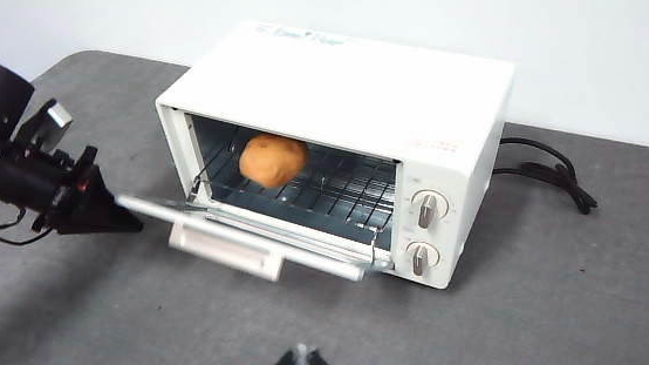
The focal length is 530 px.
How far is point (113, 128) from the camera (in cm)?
92.2
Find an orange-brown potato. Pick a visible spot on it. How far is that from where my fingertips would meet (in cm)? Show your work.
Where the fingertips would meet: at (305, 362), depth ≈ 13.4 cm
Orange-brown potato: at (271, 161), depth ≈ 58.7 cm
Forward = object depth − fingertip depth = 58.7 − 13.4 = 45.3 cm
Right of the fingertips ≈ -3.8 cm
Down from the fingertips ≈ -13.6 cm
Total distance = √(forward² + right² + down²) = √(45.3² + (-3.8)² + (-13.6)²) = 47.4 cm
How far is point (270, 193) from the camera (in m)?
0.693
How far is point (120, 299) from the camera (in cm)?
67.1
